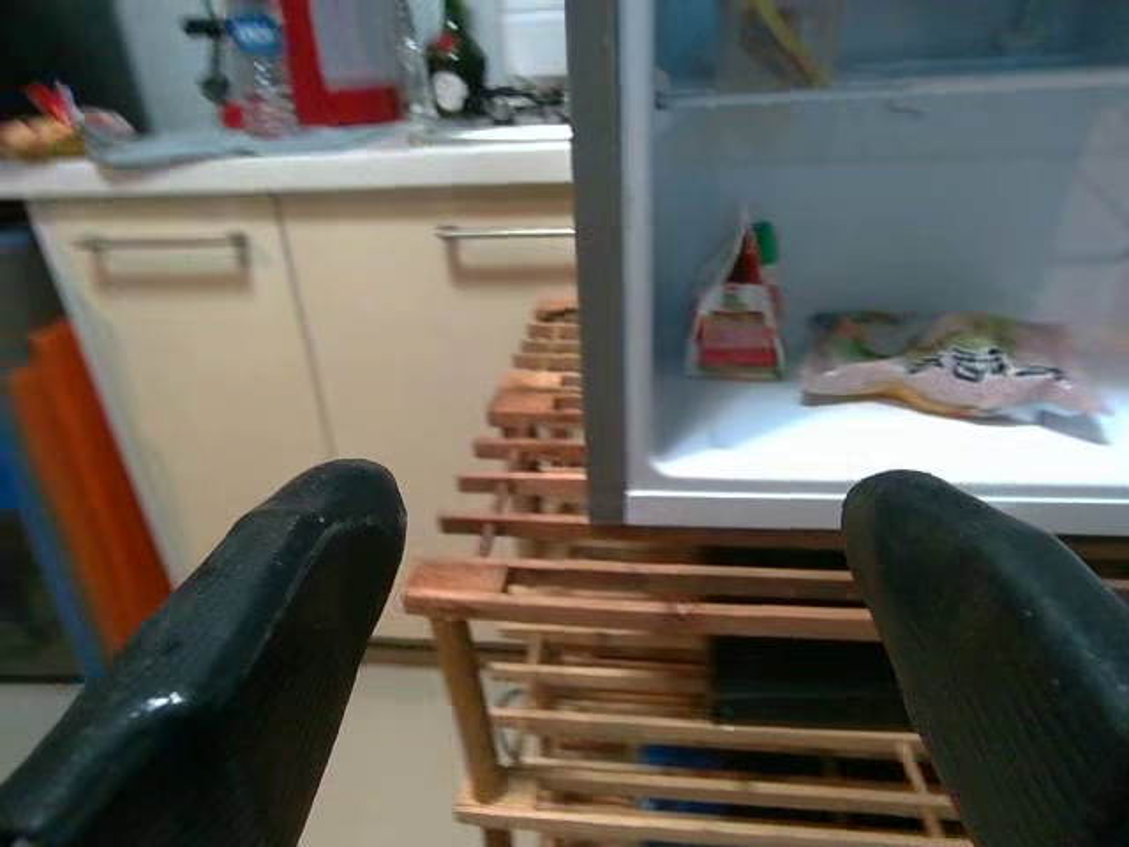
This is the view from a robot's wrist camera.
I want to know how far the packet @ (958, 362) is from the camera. 42.5 cm.
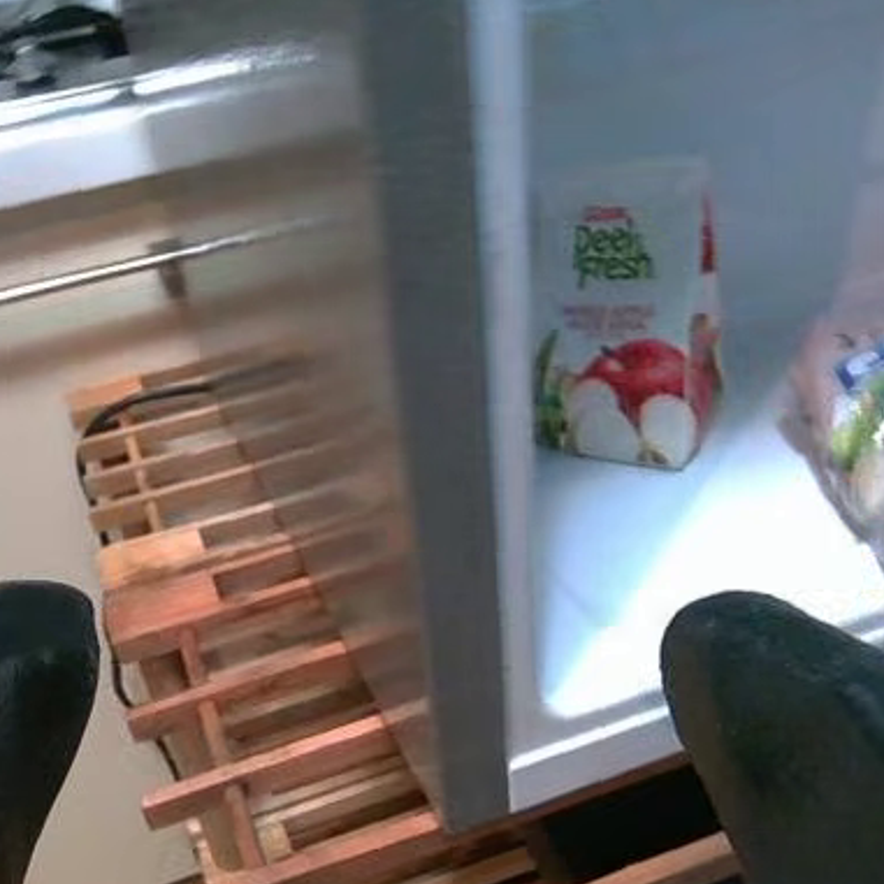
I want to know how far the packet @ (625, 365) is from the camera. 36.2 cm.
